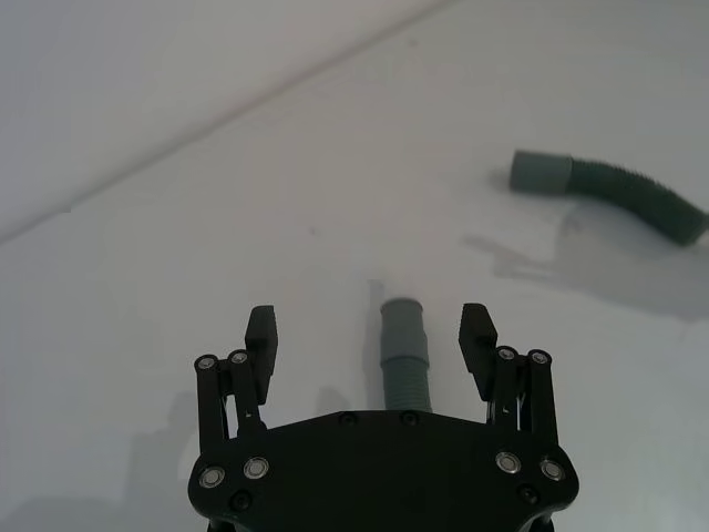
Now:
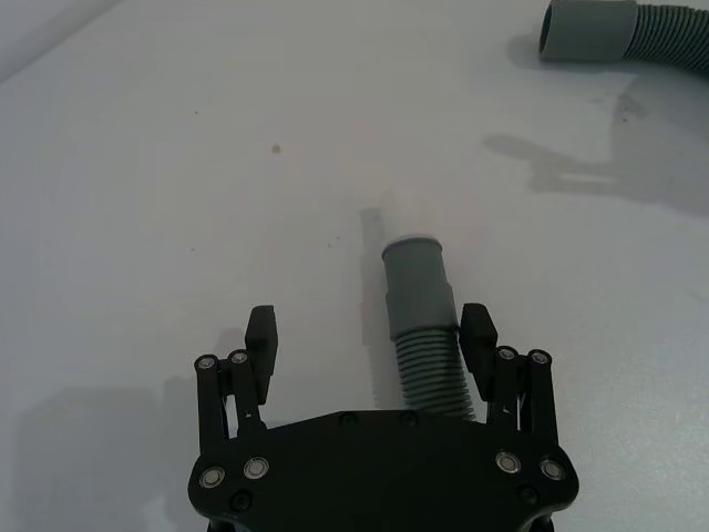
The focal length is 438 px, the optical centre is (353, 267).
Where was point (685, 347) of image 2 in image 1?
[600, 399]
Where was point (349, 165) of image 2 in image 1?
[362, 251]
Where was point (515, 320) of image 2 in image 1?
hidden
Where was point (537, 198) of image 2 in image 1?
[497, 285]
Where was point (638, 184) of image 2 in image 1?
[575, 280]
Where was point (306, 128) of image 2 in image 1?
[334, 223]
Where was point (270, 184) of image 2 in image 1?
[305, 260]
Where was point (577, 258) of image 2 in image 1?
[523, 329]
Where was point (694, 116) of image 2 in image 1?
[620, 235]
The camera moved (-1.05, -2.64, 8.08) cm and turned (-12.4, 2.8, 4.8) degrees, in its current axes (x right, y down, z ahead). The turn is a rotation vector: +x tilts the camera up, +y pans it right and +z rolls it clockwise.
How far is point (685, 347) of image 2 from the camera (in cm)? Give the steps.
In image 1: (600, 399)
Lens distortion: small
Corrected for the turn = (600, 399) rotated by (12.4, -2.8, -4.8) degrees = (570, 280)
Shift in x = 570 - 685 = -115 px
Pixels from centre = 570 - 353 = 217 px
Depth = (focal length · move right - pixels from centre · move ahead) / shift = (438 · (-1.05) - 217 · 8.08) / (-115) = (-459.9 - 1753.36) / (-115) = -2213.26 / (-115) = 19.2 cm
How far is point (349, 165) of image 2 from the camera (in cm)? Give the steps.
In image 1: (362, 251)
Lens distortion: small
Corrected for the turn = (362, 251) rotated by (12.4, -2.8, -4.8) degrees = (335, 154)
Shift in x = 335 - 349 = -14 px
Pixels from centre = 335 - 353 = -18 px
Depth = (focal length · move right - pixels from centre · move ahead) / shift = (438 · (-1.05) - (-18) · 8.08) / (-14) = (-459.9 - (-145.44)) / (-14) = -314.46 / (-14) = 22.5 cm
